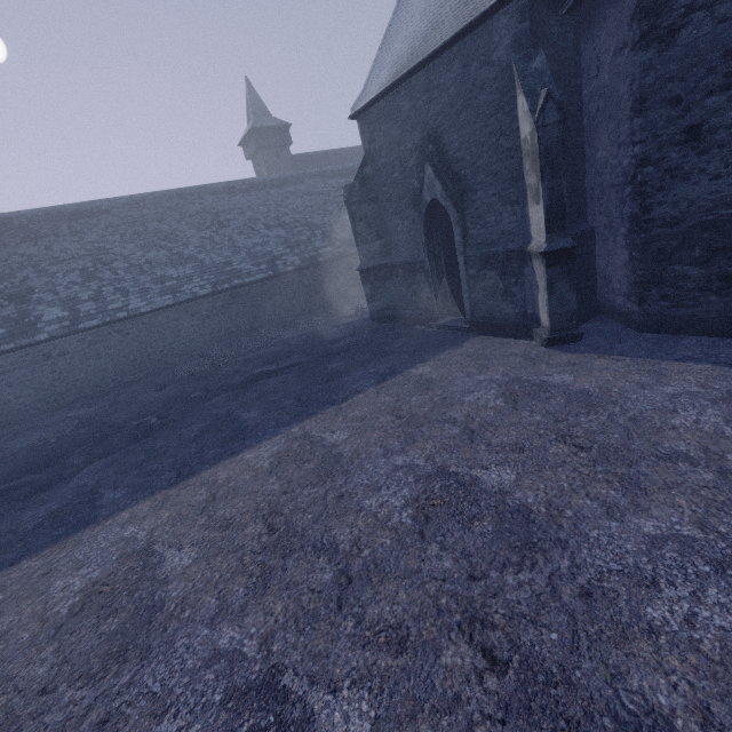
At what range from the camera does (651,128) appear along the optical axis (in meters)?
7.11

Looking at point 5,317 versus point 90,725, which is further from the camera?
point 5,317

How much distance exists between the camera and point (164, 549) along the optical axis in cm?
553

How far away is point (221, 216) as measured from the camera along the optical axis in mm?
22125

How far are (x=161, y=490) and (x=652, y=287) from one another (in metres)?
11.2

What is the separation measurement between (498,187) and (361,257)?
623 centimetres

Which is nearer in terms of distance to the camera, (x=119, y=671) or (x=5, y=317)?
(x=119, y=671)

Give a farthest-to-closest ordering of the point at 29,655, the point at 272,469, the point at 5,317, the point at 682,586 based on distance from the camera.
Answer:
the point at 5,317, the point at 272,469, the point at 29,655, the point at 682,586

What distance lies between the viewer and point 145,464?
841 cm

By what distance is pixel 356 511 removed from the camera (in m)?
5.28

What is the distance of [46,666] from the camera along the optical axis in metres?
4.15

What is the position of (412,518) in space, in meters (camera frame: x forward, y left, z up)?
(4.90, -0.62, -2.04)

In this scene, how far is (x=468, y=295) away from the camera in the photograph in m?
11.5

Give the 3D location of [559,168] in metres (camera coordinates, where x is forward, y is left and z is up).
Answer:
(7.72, -4.09, 4.16)

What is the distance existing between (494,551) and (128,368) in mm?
18431

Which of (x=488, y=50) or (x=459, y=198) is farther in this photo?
(x=459, y=198)

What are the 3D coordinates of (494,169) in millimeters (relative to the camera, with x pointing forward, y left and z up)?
(9531, -3351, 5108)

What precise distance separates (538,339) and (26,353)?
19.6 meters

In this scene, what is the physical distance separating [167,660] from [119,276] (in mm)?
18911

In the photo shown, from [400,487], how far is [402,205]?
10.5 metres

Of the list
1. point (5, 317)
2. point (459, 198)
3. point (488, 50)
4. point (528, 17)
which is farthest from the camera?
point (5, 317)

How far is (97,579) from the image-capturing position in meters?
5.27

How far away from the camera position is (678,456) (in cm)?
478
